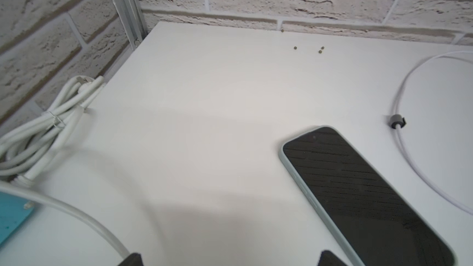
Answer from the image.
The separation between the fingertips and the phone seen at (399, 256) measures 0.13 m.
